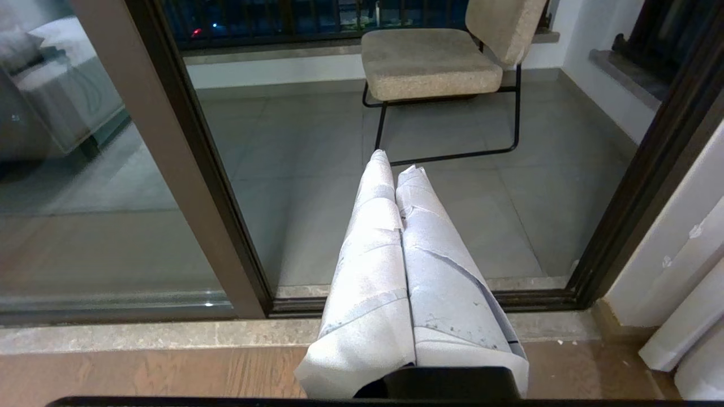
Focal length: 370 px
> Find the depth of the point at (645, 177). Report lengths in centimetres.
The camera is 76.4 cm from the point at (645, 177).
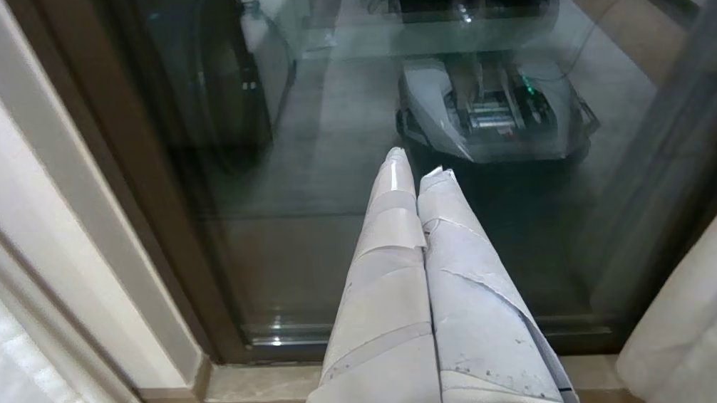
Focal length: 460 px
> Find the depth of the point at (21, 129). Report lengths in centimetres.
The camera is 58.7 cm from the point at (21, 129).
